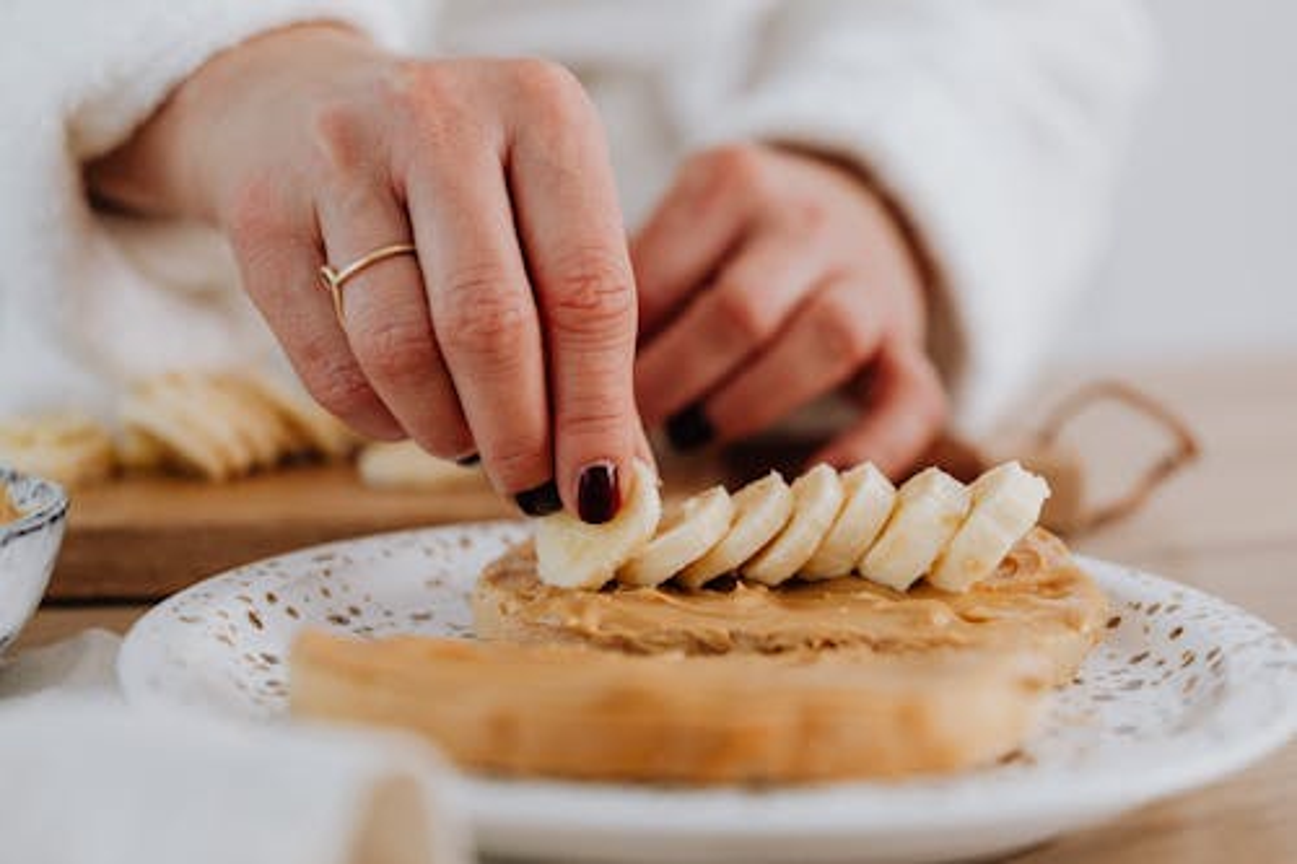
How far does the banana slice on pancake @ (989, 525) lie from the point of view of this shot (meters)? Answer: 0.519 meters.
